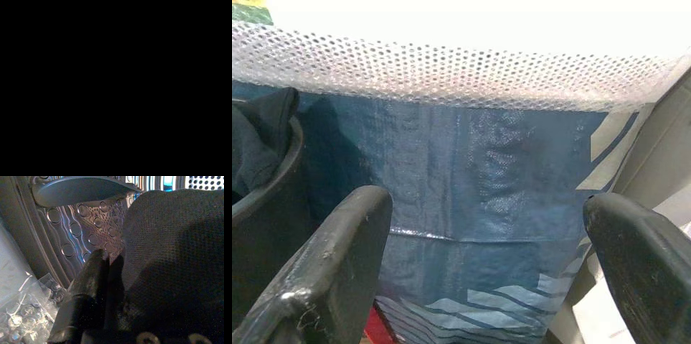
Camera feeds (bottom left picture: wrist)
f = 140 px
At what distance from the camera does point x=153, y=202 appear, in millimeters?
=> 69 mm
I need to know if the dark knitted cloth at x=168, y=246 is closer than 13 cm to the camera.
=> yes
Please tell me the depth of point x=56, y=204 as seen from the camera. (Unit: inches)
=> 8.5 in
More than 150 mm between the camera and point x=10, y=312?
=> no
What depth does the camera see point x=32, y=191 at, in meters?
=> 0.188 m
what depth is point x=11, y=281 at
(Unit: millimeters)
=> 129 mm
